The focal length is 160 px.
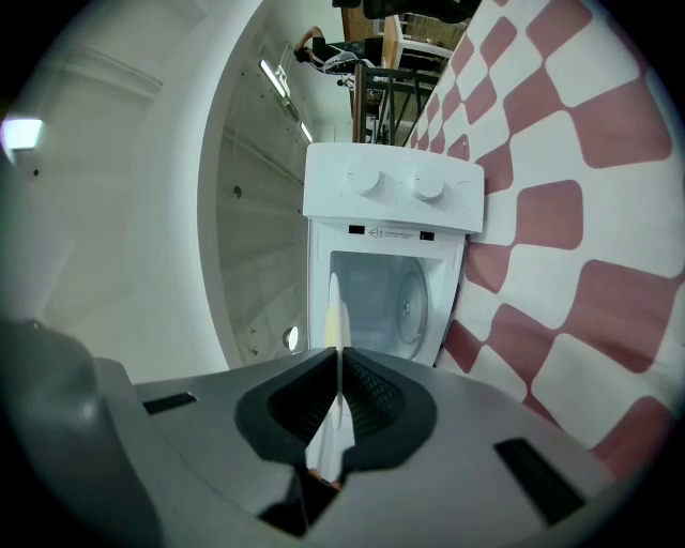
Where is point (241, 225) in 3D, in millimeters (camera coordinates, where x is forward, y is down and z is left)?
(2779, -873, 1996)

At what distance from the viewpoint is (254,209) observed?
306.1 cm

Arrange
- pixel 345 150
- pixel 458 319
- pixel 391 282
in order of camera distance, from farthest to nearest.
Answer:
pixel 391 282 > pixel 458 319 > pixel 345 150

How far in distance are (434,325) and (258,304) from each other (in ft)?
13.086

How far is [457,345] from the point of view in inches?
8.85

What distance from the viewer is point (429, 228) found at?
198 millimetres

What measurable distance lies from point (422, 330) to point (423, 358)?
5.3 cm

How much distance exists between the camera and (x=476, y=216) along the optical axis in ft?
0.568

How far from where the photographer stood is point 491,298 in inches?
6.64

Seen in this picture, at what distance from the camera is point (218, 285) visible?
1.225m

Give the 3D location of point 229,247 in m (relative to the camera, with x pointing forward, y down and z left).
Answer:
(2.559, -0.406, 2.070)

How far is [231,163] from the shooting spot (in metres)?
2.170

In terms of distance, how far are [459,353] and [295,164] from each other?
550.7 cm

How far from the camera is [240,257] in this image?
2.867m

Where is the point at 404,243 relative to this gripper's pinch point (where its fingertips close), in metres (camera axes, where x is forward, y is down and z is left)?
(0.114, -0.091, -0.092)

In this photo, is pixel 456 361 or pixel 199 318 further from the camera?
pixel 199 318

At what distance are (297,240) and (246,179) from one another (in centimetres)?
255.8

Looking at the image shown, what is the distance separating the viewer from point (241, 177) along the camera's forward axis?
98.31 inches

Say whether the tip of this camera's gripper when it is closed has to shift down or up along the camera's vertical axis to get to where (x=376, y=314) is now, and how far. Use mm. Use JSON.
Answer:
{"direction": "down", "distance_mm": 93}

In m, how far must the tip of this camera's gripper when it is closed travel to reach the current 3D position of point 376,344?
0.415

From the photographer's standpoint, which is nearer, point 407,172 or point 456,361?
point 407,172

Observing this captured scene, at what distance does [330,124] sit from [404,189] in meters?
6.331

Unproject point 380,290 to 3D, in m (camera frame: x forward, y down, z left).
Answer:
(0.503, 0.065, -0.115)

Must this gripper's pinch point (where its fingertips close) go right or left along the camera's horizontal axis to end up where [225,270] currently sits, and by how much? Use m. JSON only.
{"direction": "left", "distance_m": 2.111}

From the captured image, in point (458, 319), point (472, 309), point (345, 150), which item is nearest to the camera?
point (345, 150)

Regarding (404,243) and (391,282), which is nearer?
(404,243)

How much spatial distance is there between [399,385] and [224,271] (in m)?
3.247
